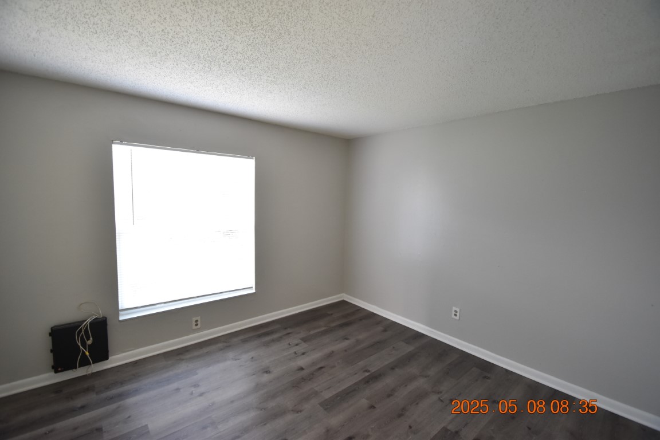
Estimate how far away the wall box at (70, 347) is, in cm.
226.8
